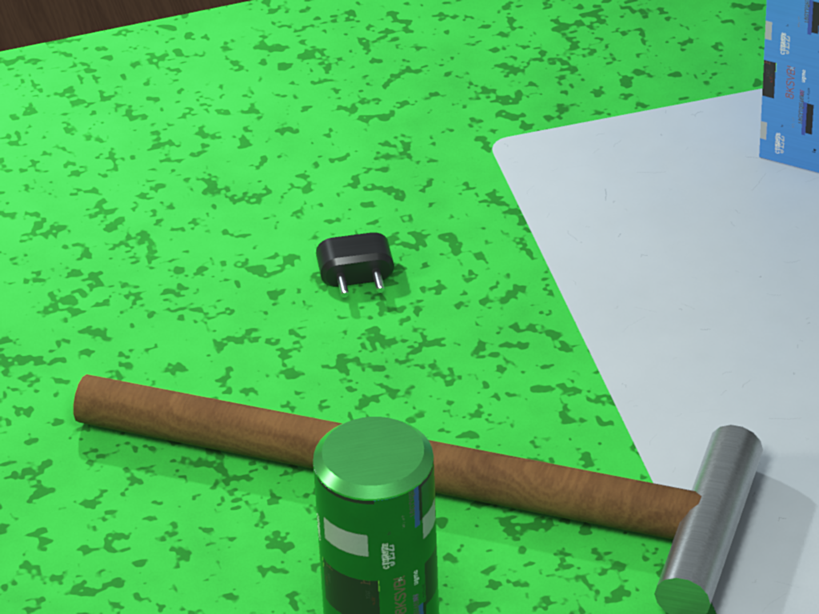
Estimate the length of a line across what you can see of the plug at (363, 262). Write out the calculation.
Real size ≈ 3.9 cm
Opposite edges: (319, 269), (392, 259)
Apparent size = √((392 - 319)² + (269 - 259)²) = 74 px
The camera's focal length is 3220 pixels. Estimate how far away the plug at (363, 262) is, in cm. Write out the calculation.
Distance = focal length × real size / apparent size = 3220 × 3.9 / 74 = 169.7 cm
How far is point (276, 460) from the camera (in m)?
1.597
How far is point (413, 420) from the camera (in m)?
1.629
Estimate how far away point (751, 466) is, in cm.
156.6
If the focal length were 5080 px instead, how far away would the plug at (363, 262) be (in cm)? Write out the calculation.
Distance = focal length × real size / apparent size = 5080 × 3.9 / 74 = 267.7 cm
